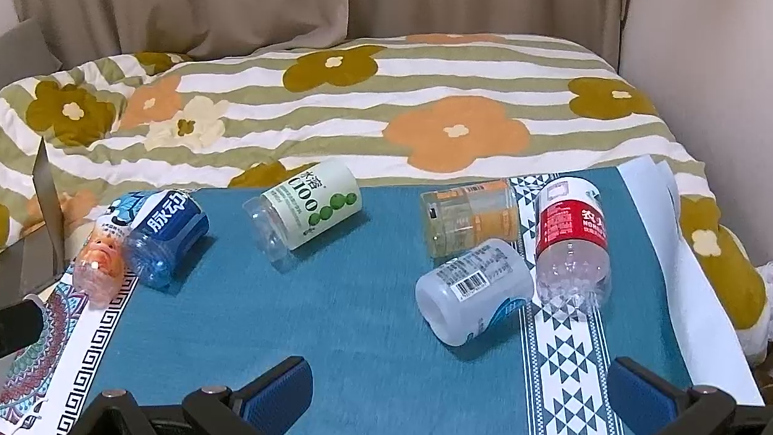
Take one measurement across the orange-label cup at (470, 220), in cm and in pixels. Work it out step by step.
True size ≈ 8.3 cm
Opposite edges: (425, 229), (517, 212)
Size in the image = √((517 - 425)² + (229 - 212)²) = 94 px
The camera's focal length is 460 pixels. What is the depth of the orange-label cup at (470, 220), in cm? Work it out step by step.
Distance from the camera = focal length · true size / size in the image = 460 · 8.3 / 94 = 40.6 cm
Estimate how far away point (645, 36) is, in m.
1.198
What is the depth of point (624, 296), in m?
0.399
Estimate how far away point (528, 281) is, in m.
0.355
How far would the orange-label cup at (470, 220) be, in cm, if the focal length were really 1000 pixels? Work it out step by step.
Distance from the camera = focal length · true size / size in the image = 1000 · 8.3 / 94 = 88.3 cm
